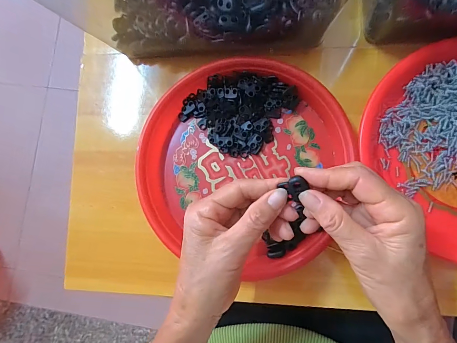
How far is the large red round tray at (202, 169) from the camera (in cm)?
31.5
